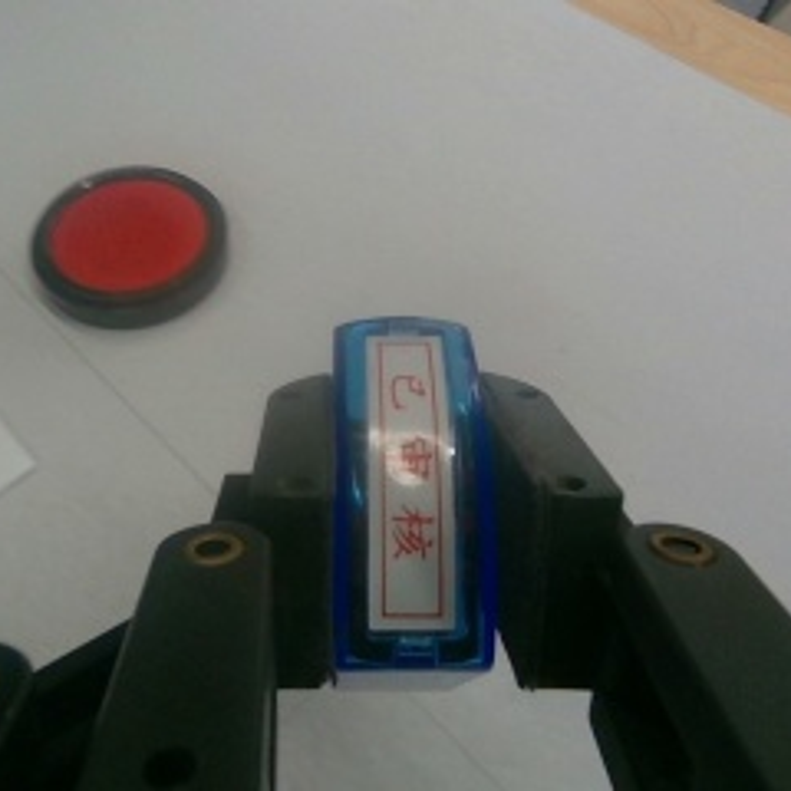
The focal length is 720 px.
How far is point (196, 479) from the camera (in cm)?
21.6
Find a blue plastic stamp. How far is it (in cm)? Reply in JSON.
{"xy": [413, 522], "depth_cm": 9.0}
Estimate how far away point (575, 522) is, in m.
0.075
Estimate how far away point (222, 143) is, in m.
0.300
